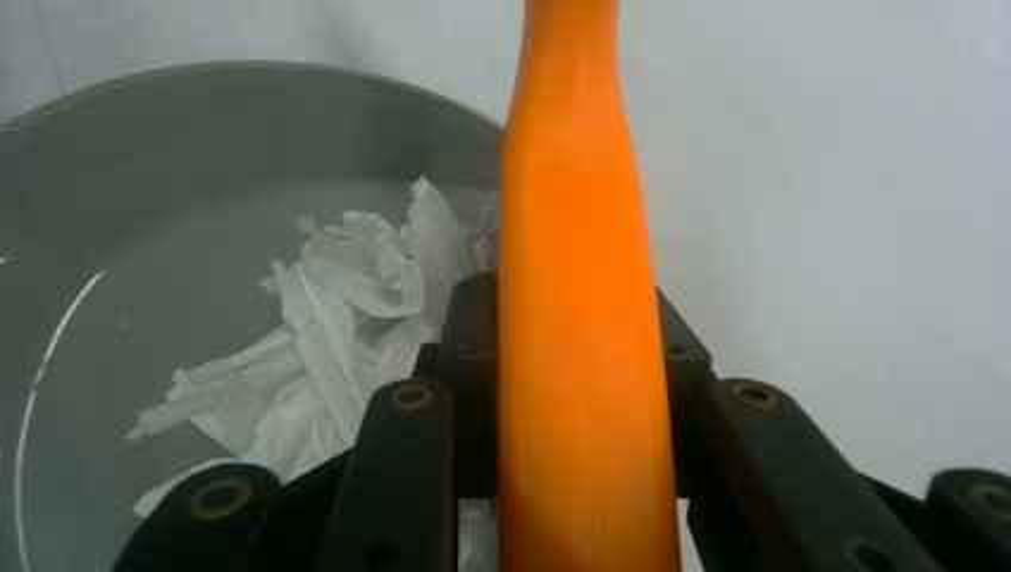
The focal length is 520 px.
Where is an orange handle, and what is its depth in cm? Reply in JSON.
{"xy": [587, 499], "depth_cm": 6.6}
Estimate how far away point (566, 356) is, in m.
0.073
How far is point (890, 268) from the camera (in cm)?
16.6
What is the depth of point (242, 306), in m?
0.151
